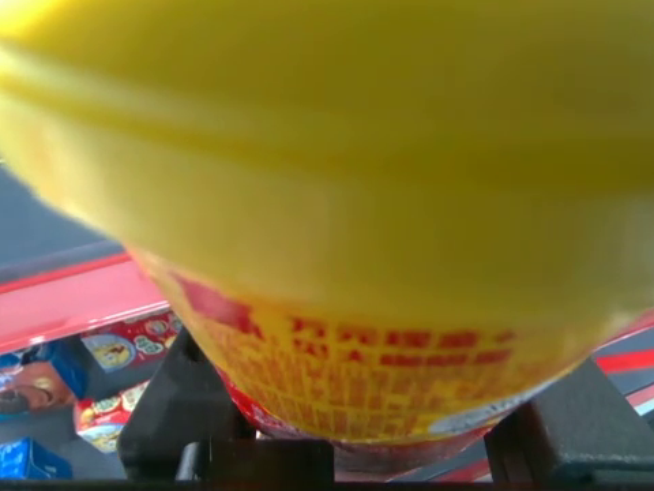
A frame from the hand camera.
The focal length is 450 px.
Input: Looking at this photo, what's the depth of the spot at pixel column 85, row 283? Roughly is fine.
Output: 25 cm
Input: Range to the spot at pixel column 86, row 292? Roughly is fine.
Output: 26 cm
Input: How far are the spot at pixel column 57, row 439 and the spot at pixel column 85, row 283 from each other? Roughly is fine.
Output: 47 cm
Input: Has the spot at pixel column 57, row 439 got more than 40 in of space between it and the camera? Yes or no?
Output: no
